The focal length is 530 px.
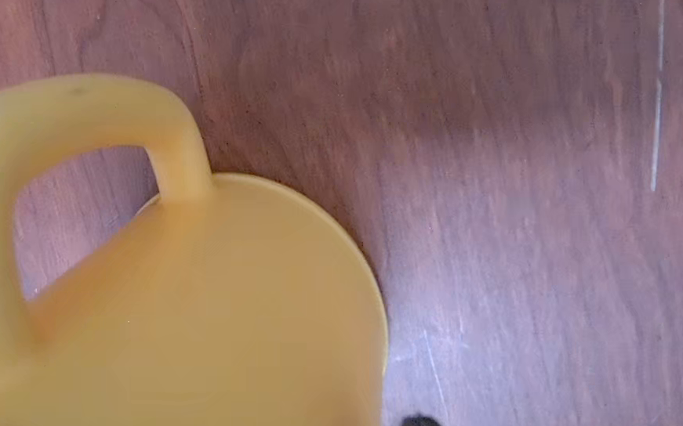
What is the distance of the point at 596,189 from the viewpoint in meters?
0.161

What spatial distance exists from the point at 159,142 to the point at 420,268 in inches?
3.71

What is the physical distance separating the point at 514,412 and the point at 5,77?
0.660ft

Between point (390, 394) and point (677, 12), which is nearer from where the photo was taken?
point (677, 12)

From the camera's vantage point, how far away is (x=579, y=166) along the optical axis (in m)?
0.160

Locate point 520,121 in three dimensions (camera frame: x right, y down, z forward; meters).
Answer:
(0.047, -0.024, 0.158)

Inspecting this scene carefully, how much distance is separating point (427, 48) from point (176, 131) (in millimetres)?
78

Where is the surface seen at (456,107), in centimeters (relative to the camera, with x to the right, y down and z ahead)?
(3.1, -2.9, 15.8)

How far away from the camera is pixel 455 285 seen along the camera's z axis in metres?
0.174

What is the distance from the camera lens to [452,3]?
150 millimetres

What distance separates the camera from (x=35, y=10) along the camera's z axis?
0.162 metres

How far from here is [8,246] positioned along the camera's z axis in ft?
0.223

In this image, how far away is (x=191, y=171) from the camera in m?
0.126

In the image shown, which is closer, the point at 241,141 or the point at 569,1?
the point at 569,1

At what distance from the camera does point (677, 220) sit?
0.162 meters

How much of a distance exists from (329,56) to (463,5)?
0.126 ft

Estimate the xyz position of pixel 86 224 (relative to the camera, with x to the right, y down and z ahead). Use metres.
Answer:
(-0.095, 0.004, 0.184)

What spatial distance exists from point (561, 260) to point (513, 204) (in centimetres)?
2.0

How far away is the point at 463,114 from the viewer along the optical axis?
159 mm

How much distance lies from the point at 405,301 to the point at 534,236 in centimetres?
4.1
